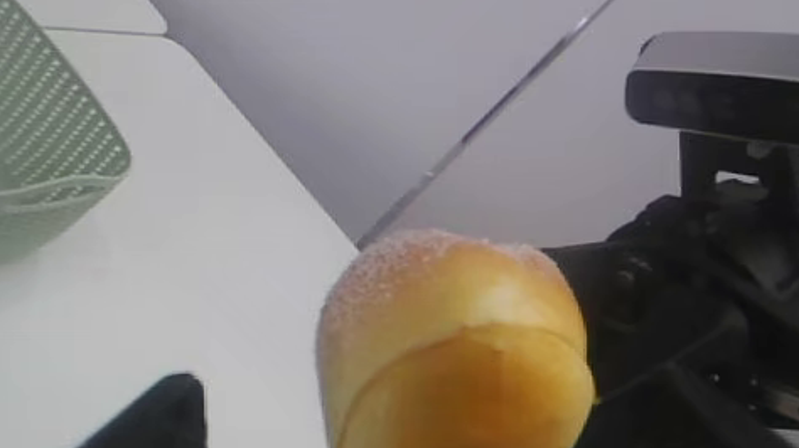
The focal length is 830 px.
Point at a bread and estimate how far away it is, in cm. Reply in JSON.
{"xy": [457, 384], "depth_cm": 14.3}
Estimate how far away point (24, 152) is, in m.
0.549
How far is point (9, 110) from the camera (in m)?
0.552
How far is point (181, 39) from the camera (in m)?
1.012
